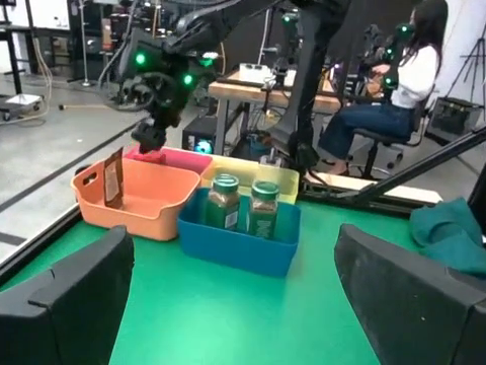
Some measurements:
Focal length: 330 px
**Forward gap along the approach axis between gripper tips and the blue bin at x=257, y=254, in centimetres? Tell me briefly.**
33.8 centimetres ahead.

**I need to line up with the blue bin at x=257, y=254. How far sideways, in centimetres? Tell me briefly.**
That's 7.1 centimetres right.

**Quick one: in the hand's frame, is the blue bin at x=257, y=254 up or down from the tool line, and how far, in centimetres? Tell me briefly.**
Move 21.5 centimetres down.

